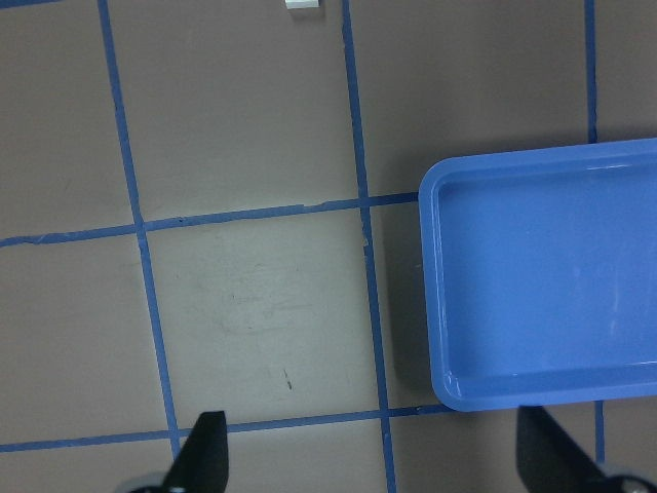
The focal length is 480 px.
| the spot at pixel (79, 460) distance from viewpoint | 21.5 in |
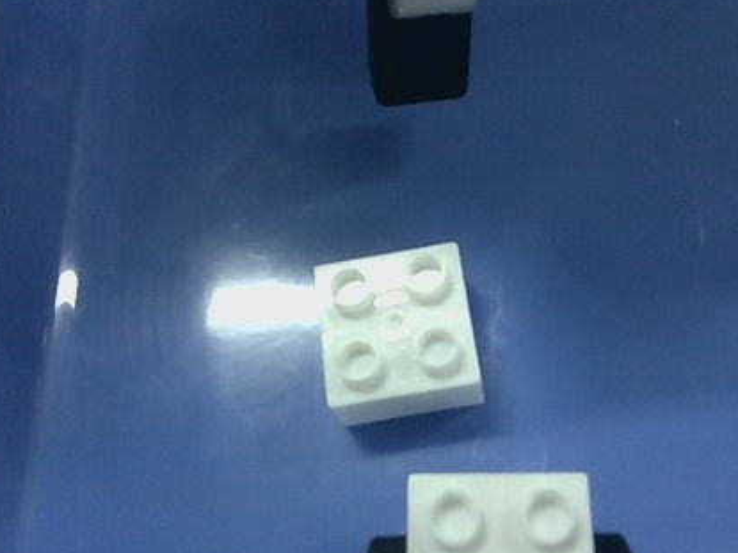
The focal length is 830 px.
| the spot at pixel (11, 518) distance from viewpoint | 7.5 in |
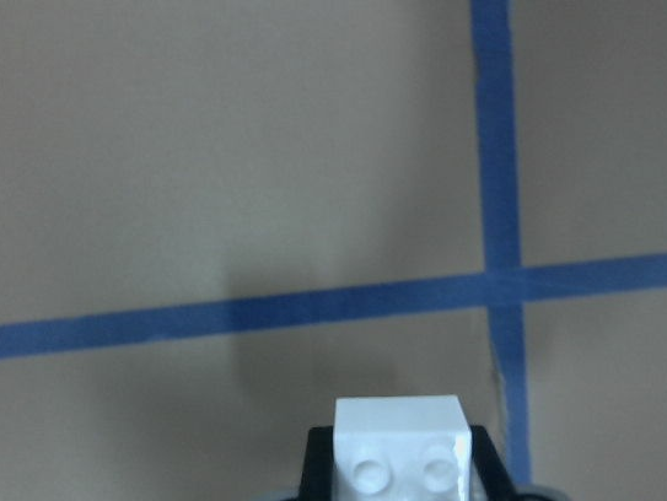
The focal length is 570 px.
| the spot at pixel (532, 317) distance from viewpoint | 6.3 in |
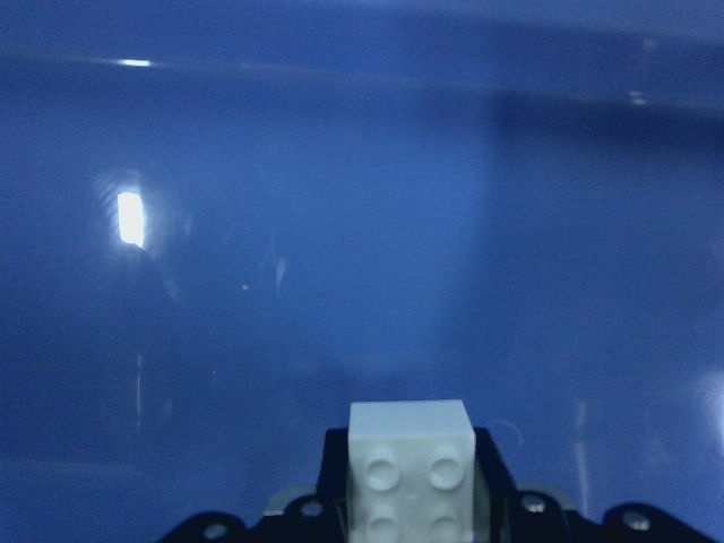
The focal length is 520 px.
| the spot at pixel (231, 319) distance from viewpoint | 6.1 in |
